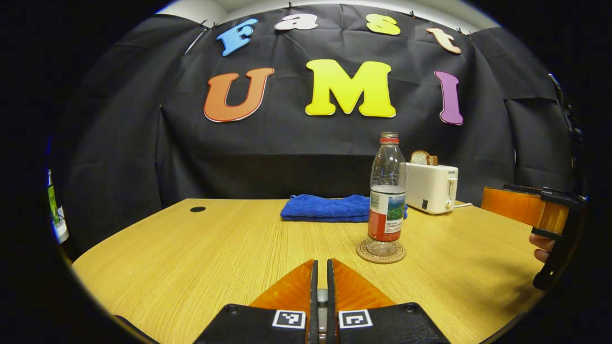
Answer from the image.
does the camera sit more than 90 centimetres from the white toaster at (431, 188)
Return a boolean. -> False
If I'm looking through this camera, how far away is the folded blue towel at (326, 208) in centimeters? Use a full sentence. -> Looking through the camera, the folded blue towel at (326, 208) is about 44.7 centimetres away.
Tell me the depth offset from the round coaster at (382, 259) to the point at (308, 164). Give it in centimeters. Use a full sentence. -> Taking the round coaster at (382, 259) as the reference, the point at (308, 164) is farther away by 37.9 centimetres.
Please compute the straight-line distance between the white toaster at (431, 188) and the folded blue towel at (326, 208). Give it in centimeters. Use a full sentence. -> Taking depth into account, the white toaster at (431, 188) and the folded blue towel at (326, 208) are 29.2 centimetres apart.
